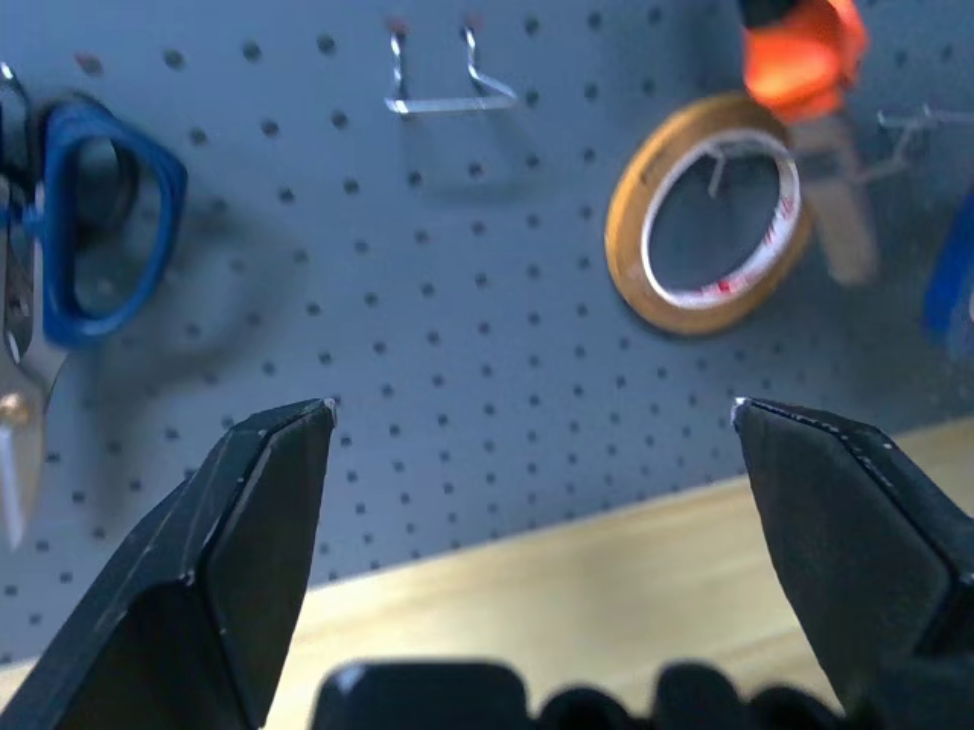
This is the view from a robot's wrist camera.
Edge to edge, how wide is the yellow tape roll in m?

0.096

Let me know the depth of the yellow tape roll. Report lengths in m.

0.244

